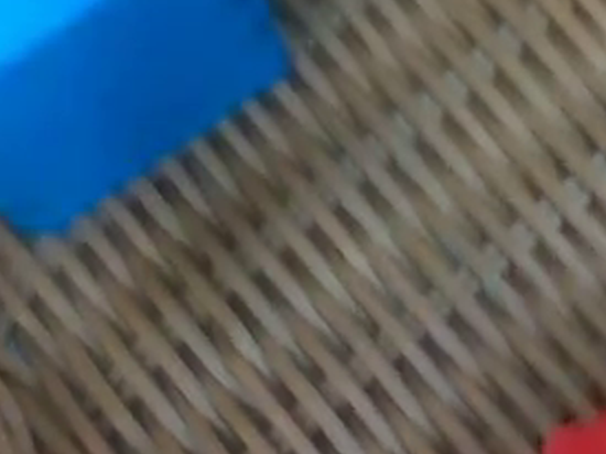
Checking: how far is the spot at [294, 391] from my camera right now?
a: 407mm
b: 206mm
-> b: 206mm
Depth reading at the spot at [404, 148]?
a: 1631mm
b: 827mm
c: 420mm
d: 213mm
-> d: 213mm
depth from camera for the spot at [503, 355]
a: 393mm
b: 201mm
-> b: 201mm
Based on this photo, what's the distance between the spot at [503, 355] and the spot at [69, 124]?
a: 49mm
b: 72mm
c: 104mm
-> b: 72mm
Tell me the distance from the viewpoint to the spot at [254, 25].
a: 348mm
b: 201mm
-> b: 201mm
i need the depth for the spot at [563, 305]
a: 324mm
b: 201mm
-> b: 201mm
